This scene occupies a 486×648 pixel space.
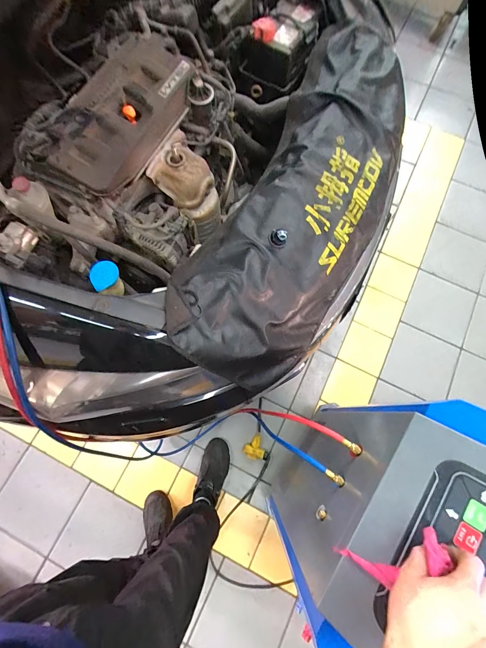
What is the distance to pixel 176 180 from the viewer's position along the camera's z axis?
81.0 centimetres

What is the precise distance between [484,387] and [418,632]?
1.454 metres

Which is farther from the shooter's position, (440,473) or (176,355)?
(176,355)

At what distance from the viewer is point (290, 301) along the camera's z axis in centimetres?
69.8

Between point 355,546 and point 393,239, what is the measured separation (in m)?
1.491

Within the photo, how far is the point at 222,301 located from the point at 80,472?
1127 millimetres

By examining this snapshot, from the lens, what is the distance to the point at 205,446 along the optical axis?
130.3 centimetres

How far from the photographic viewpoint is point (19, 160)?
868mm

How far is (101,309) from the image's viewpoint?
1.916 feet

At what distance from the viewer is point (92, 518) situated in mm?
1270

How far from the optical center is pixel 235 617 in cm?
115.1

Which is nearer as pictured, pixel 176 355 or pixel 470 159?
pixel 176 355

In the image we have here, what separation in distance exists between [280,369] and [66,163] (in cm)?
70.5

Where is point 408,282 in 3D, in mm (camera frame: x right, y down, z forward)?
(817, -205, 1528)

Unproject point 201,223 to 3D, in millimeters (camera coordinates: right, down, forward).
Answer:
(-126, -308, 949)

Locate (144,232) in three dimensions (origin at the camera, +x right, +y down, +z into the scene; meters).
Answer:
(-0.251, -0.232, 0.783)

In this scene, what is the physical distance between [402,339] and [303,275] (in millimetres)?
1061

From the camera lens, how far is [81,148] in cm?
69.4

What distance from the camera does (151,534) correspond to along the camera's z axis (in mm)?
1154

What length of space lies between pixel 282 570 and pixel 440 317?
1.313m

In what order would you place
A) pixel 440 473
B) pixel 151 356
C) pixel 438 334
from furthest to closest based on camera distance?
pixel 438 334
pixel 151 356
pixel 440 473

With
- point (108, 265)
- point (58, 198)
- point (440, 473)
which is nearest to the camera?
point (440, 473)

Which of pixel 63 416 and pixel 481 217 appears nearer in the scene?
pixel 63 416
